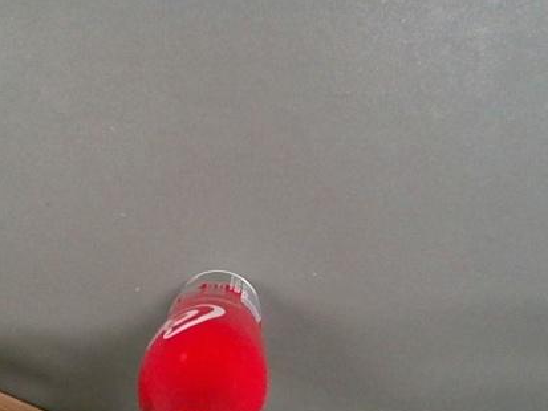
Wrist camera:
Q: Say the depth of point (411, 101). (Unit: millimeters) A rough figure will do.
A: 309
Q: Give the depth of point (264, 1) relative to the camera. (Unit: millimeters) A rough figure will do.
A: 298
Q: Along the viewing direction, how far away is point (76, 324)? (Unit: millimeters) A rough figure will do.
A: 305
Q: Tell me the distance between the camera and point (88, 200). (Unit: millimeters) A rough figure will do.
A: 300
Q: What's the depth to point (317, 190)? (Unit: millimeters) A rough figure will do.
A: 309
